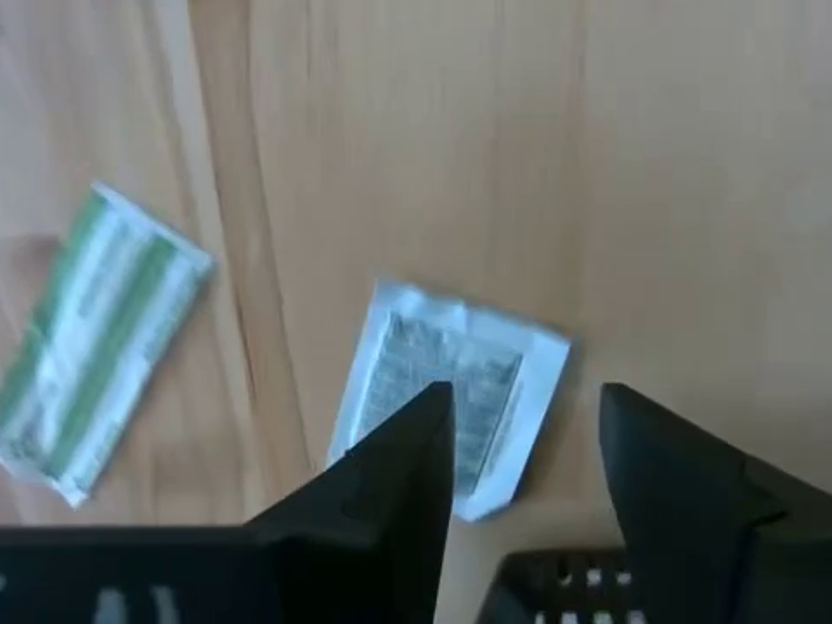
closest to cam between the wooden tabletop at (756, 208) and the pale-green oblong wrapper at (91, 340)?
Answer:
wooden tabletop
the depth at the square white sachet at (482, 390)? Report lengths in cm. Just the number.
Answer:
14.5
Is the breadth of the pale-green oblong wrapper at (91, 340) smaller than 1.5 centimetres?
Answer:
No
